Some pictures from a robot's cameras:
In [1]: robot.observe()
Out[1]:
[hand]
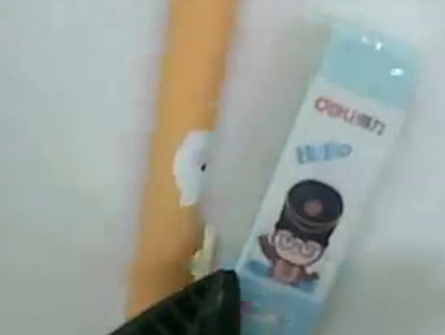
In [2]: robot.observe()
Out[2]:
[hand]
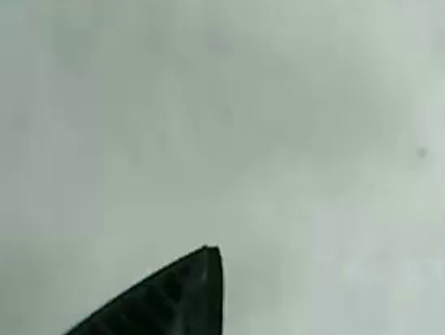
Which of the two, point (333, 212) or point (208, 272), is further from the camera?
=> point (333, 212)
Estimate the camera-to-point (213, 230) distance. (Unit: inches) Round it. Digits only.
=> 7
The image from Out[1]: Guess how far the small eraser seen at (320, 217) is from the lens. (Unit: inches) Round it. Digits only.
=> 6
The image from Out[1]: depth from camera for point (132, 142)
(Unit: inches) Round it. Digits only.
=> 6
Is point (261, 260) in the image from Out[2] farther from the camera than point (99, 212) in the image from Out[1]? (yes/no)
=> Yes.
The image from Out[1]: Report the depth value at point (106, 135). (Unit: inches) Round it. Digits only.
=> 6
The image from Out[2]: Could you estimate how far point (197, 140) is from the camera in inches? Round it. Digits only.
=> 7
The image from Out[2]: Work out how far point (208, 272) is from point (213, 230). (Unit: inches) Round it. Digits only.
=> 2
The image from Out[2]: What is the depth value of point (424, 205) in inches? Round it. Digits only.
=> 7
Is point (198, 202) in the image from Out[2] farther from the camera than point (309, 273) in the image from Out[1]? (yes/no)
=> Yes.
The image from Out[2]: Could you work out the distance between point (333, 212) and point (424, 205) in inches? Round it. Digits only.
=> 1
